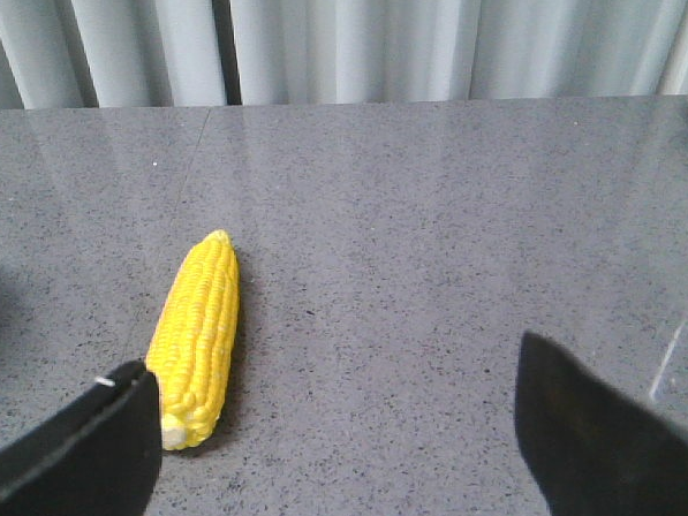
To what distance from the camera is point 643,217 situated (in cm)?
50.3

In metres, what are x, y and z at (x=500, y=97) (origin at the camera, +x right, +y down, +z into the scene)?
(0.198, -0.204, 0.722)

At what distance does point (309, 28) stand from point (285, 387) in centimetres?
45.8

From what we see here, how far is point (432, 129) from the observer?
636 mm

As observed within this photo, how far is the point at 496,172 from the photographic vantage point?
0.564 metres

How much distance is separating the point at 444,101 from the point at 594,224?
0.891 ft

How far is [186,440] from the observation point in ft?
0.994

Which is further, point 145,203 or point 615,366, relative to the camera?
point 145,203

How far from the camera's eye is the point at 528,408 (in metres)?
0.113

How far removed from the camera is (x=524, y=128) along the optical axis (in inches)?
25.15

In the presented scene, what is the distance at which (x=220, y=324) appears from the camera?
342 millimetres

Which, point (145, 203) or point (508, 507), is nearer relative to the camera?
point (508, 507)

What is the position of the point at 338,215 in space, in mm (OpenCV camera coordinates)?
(-5, -38, 504)

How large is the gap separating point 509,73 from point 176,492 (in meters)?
0.606

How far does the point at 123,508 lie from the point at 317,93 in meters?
0.656

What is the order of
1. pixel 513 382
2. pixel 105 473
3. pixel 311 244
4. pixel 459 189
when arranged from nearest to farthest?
pixel 105 473 → pixel 513 382 → pixel 311 244 → pixel 459 189

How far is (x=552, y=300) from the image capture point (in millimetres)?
421

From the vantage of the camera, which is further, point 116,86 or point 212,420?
point 116,86

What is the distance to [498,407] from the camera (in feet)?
1.142

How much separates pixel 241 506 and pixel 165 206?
0.297 m

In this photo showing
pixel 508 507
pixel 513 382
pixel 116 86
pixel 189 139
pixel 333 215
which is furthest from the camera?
pixel 116 86

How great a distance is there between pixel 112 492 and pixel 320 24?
2.075 ft

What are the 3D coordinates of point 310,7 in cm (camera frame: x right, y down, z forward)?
(-3.8, -28.4, 63.9)
